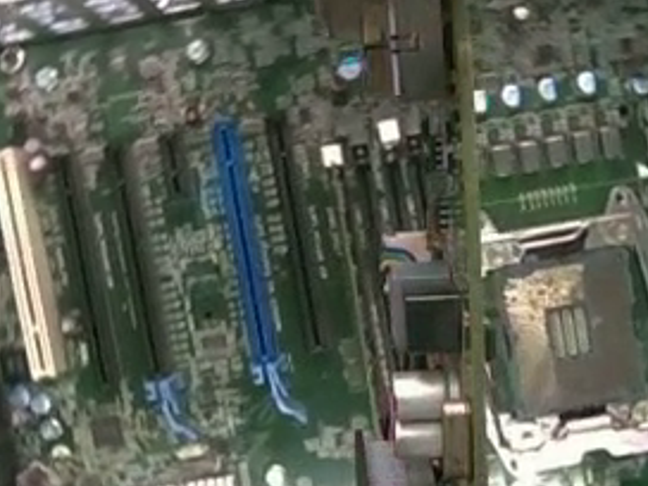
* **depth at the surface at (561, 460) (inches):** 14
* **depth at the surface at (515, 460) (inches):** 14
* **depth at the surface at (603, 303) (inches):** 14
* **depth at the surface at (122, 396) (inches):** 14
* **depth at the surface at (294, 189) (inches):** 14
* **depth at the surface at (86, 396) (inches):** 14
